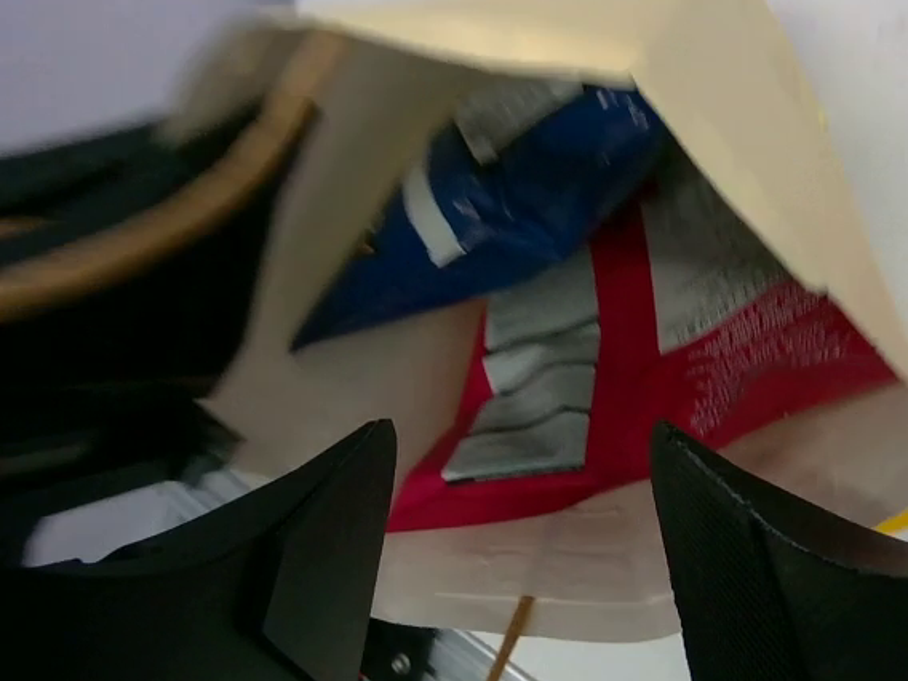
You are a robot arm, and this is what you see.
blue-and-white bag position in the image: <496, 194>
